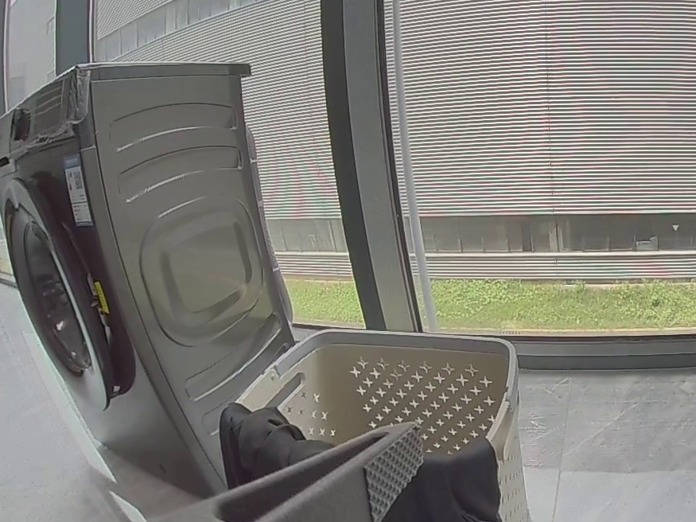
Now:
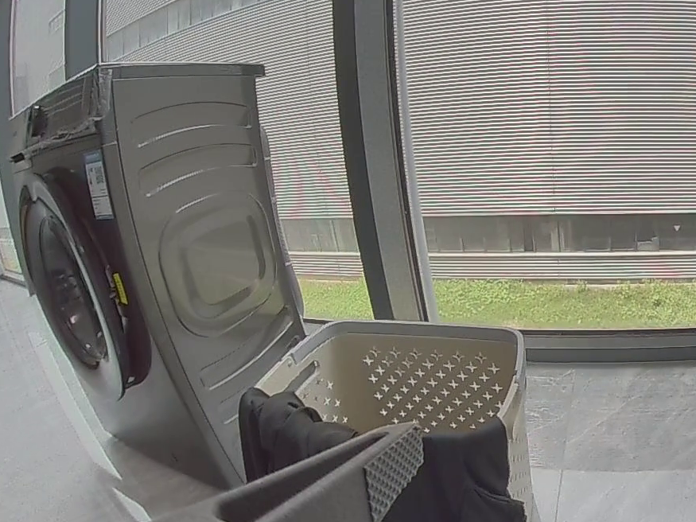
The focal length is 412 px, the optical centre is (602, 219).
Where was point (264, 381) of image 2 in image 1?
[246, 395]
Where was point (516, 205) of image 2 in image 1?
[512, 208]
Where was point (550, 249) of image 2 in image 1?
[548, 249]
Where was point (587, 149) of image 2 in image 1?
[584, 150]
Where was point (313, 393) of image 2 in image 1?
[298, 407]
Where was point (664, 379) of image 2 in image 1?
[664, 386]
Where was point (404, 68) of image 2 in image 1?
[400, 68]
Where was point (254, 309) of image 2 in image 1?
[243, 314]
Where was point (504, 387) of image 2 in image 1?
[496, 401]
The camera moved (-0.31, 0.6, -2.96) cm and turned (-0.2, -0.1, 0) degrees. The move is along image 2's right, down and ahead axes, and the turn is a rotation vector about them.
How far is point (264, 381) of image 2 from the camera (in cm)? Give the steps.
In image 1: (246, 395)
Lens distortion: too large to triangulate
Depth by eye ≈ 46.4 cm
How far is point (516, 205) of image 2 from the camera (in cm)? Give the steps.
In image 1: (512, 208)
Lens distortion: small
With the camera's turn undone = (512, 208) rotated by (0.2, 0.1, 0) degrees = (513, 207)
Disparity in x = 513 - 516 = -3 px, too small to triangulate
Depth by eye ≈ 107.5 cm
